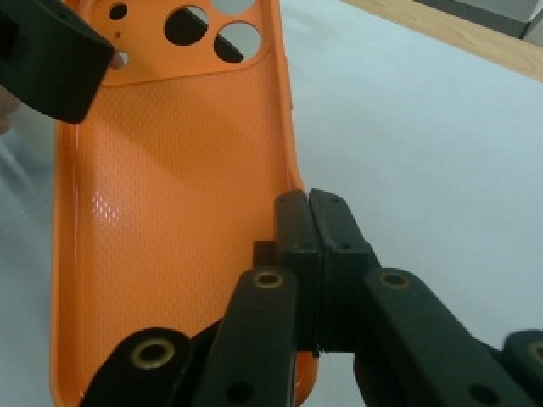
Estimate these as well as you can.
Of the point at (179, 246) and the point at (481, 238), the camera is closer to the point at (179, 246).
Between the point at (46, 334) and the point at (14, 245), the object deeper in the scene is the point at (14, 245).
In the depth comparison of the point at (389, 41) and the point at (24, 173), the closer one is the point at (24, 173).
From where the picture was taken, the point at (270, 68) is about 127 mm away.
In the real scene, the point at (179, 246) and the point at (46, 334) are separated by 186 mm, point to point.
